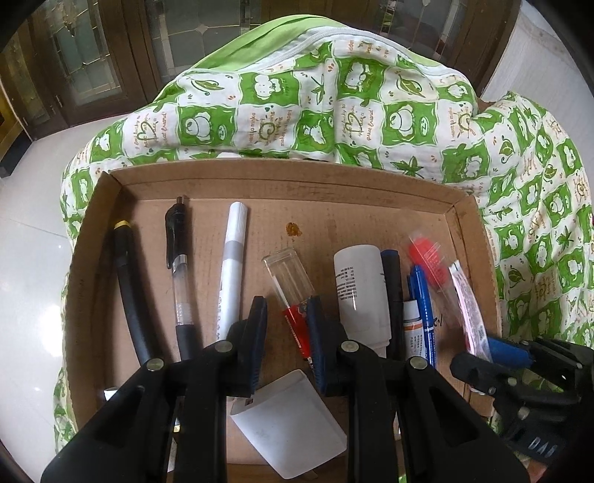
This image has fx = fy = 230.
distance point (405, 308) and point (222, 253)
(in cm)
Around 12.6 centimeters.

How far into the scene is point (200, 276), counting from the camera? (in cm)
Around 14.0 centimeters.

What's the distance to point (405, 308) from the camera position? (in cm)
Around 13.2 centimeters.

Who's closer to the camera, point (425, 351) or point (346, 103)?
Point (425, 351).

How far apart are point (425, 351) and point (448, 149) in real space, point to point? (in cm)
Around 14.2 centimeters.

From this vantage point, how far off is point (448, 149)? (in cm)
Around 12.3 centimeters.

